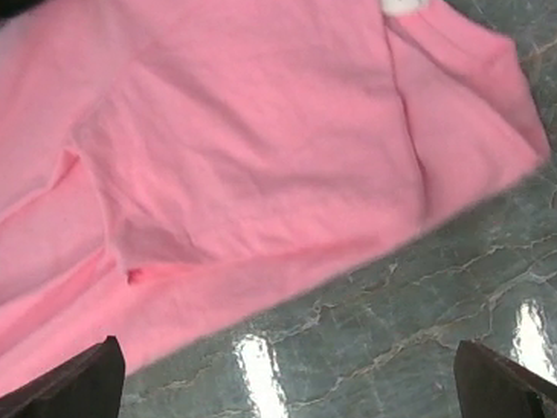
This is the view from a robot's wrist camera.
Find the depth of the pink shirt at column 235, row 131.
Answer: The depth is 0.35 m.
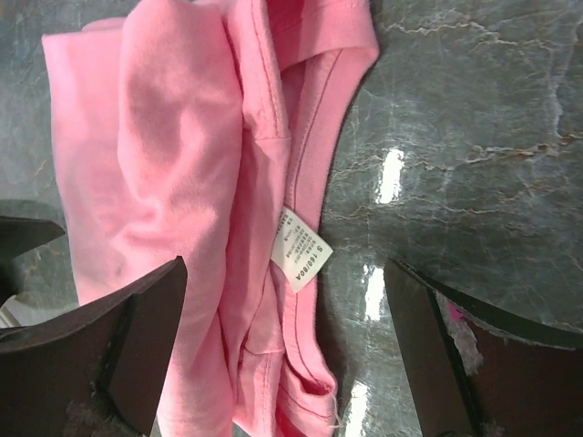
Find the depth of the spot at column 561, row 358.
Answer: The depth is 0.05 m.
